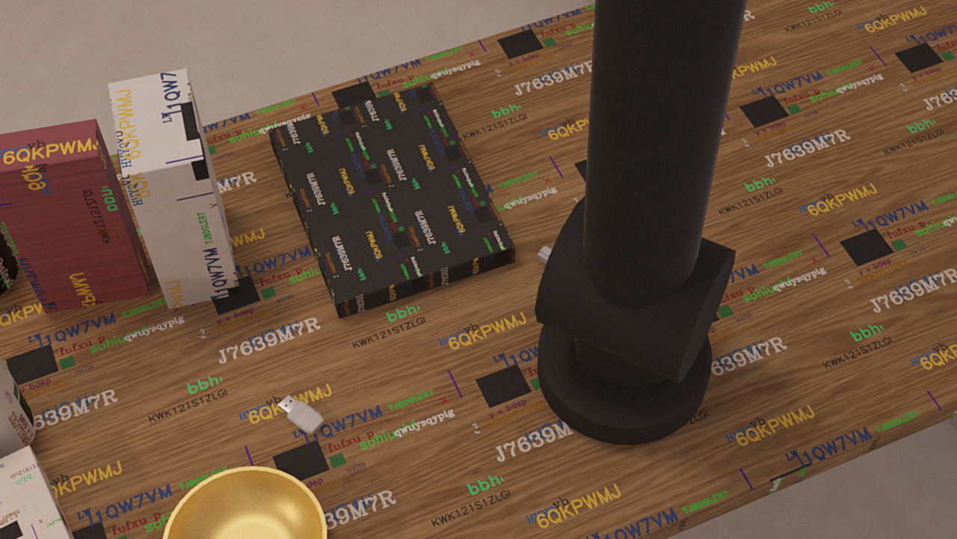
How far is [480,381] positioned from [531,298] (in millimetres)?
91

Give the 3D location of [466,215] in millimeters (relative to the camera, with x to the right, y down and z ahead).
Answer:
(-11, -46, 1116)

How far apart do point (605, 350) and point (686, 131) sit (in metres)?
0.253

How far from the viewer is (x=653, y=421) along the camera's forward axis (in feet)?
3.246

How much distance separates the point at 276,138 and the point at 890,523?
1053 mm

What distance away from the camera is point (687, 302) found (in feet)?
2.931

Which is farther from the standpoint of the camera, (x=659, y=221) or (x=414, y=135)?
(x=414, y=135)

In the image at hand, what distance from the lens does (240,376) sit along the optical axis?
1.053 metres

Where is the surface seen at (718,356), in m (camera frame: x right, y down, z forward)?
(0.195, 0.071, 1.061)

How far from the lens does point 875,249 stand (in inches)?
44.19

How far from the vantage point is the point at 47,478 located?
994 millimetres

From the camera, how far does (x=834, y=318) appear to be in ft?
3.550

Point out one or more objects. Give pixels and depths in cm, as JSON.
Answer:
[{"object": "plug", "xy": [301, 415], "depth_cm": 102.4}]

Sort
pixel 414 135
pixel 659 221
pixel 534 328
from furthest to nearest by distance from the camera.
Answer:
pixel 414 135
pixel 534 328
pixel 659 221

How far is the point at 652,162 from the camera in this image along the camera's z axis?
761 mm

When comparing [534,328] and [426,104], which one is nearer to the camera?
[534,328]

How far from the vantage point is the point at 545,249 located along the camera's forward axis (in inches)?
43.66

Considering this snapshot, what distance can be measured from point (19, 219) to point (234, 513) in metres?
0.275
